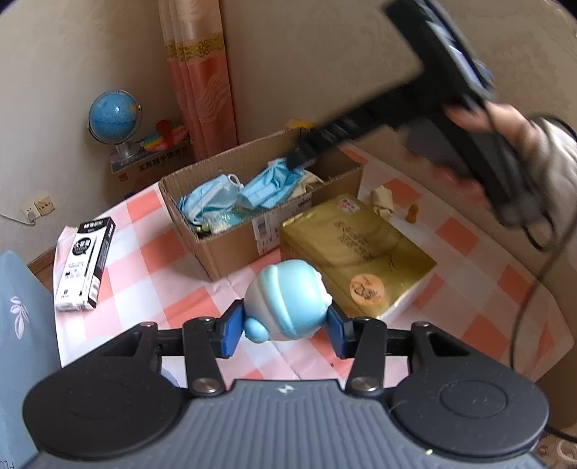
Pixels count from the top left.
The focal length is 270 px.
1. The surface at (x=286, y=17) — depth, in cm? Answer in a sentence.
In this image, the depth of the surface at (x=286, y=17) is roughly 42.8 centimetres.
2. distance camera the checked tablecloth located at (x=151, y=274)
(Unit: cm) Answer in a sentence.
The z-distance from the camera to the checked tablecloth located at (x=151, y=274) is 30.5 centimetres.
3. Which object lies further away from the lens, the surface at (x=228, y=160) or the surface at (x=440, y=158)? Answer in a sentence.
Of the pair the surface at (x=228, y=160) and the surface at (x=440, y=158), the one farther out is the surface at (x=228, y=160).
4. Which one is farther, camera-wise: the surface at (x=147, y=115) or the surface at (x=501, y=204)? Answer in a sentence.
From the camera's viewpoint, the farther of the surface at (x=147, y=115) and the surface at (x=501, y=204) is the surface at (x=147, y=115).
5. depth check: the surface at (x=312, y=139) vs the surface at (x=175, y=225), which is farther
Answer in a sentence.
From the camera's viewpoint, the farther of the surface at (x=312, y=139) and the surface at (x=175, y=225) is the surface at (x=175, y=225).
